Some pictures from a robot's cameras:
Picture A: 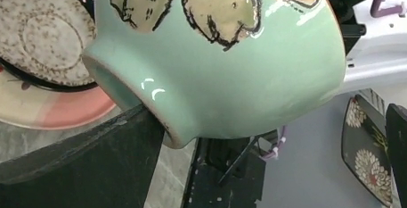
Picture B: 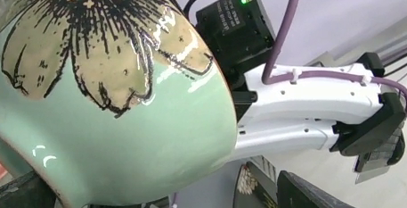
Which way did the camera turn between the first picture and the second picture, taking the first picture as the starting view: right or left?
right
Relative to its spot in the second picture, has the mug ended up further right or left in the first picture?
right
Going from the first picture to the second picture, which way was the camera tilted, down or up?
up
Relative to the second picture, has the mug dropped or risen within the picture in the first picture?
risen
